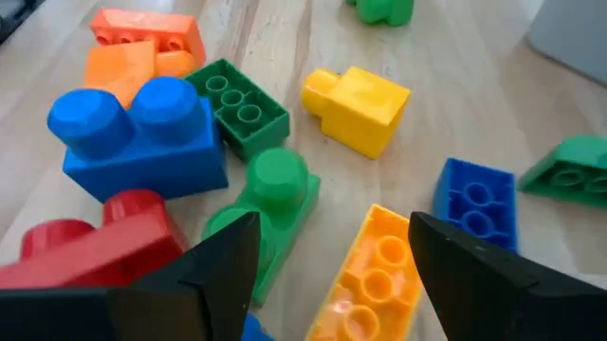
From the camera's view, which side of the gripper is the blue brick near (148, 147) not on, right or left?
Right
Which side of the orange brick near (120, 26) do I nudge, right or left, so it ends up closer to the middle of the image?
Left
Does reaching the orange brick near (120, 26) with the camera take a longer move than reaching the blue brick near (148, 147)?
Yes
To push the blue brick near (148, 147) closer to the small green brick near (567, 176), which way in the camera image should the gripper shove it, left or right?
Right
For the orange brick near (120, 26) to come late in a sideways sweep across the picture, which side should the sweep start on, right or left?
Right
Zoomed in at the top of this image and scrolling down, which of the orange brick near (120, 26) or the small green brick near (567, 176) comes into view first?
The orange brick
